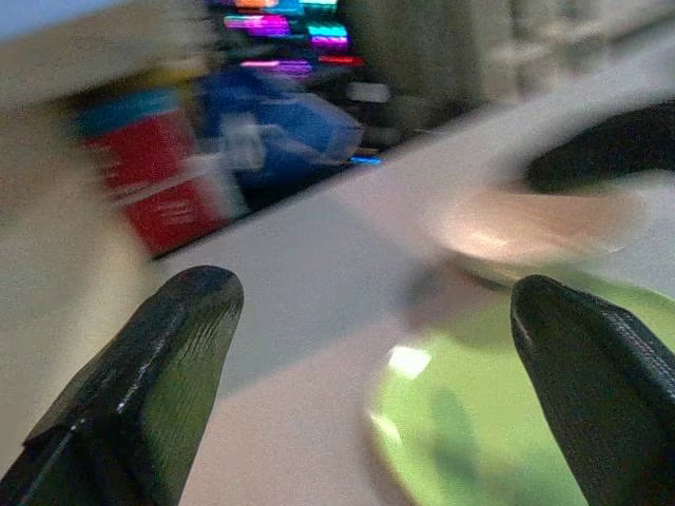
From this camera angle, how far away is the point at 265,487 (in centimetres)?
28.5

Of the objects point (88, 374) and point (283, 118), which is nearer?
point (88, 374)

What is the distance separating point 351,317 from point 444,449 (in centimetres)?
17.0

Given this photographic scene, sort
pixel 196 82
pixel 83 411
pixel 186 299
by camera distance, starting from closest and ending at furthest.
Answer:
pixel 83 411 → pixel 186 299 → pixel 196 82

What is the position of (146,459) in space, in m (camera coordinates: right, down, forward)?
(-0.029, 0.031, 0.062)

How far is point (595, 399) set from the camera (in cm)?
7.2

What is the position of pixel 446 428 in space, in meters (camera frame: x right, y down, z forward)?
(0.065, 0.114, 0.271)

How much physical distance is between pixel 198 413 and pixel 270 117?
2.757ft

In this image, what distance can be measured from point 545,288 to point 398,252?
391 mm

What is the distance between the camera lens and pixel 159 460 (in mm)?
65

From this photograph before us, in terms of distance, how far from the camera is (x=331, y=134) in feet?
2.946

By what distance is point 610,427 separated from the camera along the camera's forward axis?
0.068 m

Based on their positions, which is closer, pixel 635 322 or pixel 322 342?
pixel 635 322

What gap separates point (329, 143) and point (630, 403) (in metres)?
0.867

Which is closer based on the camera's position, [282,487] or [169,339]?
[169,339]

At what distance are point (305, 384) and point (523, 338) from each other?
0.930 feet

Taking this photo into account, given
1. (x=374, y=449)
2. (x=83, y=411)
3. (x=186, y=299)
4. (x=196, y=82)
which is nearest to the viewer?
(x=83, y=411)

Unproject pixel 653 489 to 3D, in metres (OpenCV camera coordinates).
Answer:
(0.044, 0.035, 0.062)

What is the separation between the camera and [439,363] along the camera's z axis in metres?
0.314

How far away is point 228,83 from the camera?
0.837 metres

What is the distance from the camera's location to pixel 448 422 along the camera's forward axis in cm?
27.4

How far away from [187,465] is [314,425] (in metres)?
0.257

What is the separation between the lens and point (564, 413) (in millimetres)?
82
